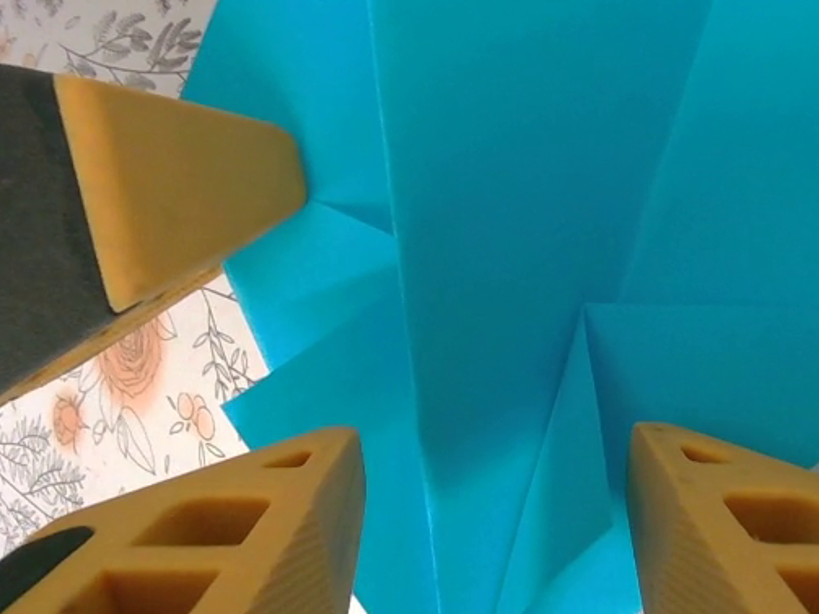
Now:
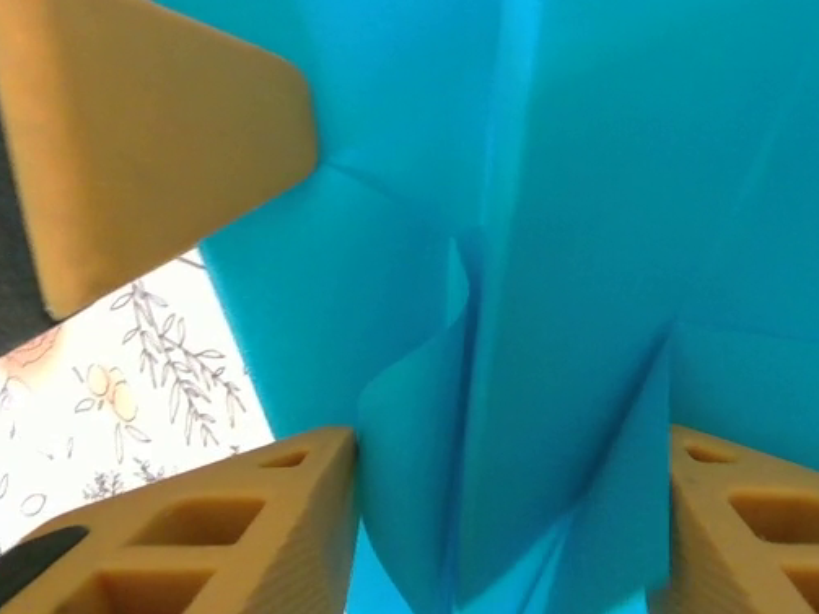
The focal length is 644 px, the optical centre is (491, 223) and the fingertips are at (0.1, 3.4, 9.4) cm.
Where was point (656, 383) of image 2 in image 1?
[578, 363]
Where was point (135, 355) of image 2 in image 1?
[212, 384]
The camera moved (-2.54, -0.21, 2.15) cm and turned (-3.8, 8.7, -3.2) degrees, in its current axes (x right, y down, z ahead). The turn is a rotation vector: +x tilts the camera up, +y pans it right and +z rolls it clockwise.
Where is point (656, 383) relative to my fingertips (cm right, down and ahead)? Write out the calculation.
Same point in image 1: (578, 363)
Lens distortion: small
Corrected for the turn = (578, 363) rotated by (3.8, -8.7, 3.2) degrees = (473, 320)
Parallax in x = 473 - 656 = -183 px
Pixels from centre = 473 - 491 = -18 px
Depth = (focal length * move right - pixels from centre * move ahead) / parallax = (644 * (-2.54) - (-18) * 2.15) / (-183) = (-1635.76 - (-38.7)) / (-183) = -1597.06 / (-183) = 8.7 cm
Right of the camera = (x - centre x) * depth / focal length = (656 - 491) * 8.7 / 644 = 2.2 cm
Down from the camera = (y - centre y) * depth / focal length = (383 - 223) * 8.7 / 644 = 2.2 cm
From the fingertips = (right, down, depth) - fingertips = (2.2, 2.2, 8.7) - (0.1, 3.4, 9.4) = (2.1, -1.2, -0.7) cm
If I closed now, would that point be between the fingertips? maybe
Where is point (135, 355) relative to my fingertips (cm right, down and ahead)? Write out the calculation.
Same point in image 1: (212, 384)
Lens distortion: small
Corrected for the turn = (212, 384) rotated by (3.8, -8.7, 3.2) degrees = (84, 331)
Parallax in x = 84 - 135 = -51 px
Pixels from centre = 84 - 491 = -407 px
Depth = (focal length * move right - pixels from centre * move ahead) / parallax = (644 * (-2.54) - (-407) * 2.15) / (-51) = (-1635.76 - (-875.05)) / (-51) = -760.71 / (-51) = 14.9 cm
Right of the camera = (x - centre x) * depth / focal length = (135 - 491) * 14.9 / 644 = -8.2 cm
Down from the camera = (y - centre y) * depth / focal length = (355 - 223) * 14.9 / 644 = 3.1 cm
From the fingertips = (right, down, depth) - fingertips = (-8.2, 3.1, 14.9) - (0.1, 3.4, 9.4) = (-8.3, -0.3, 5.5) cm
If I closed now, would that point be between the fingertips? no
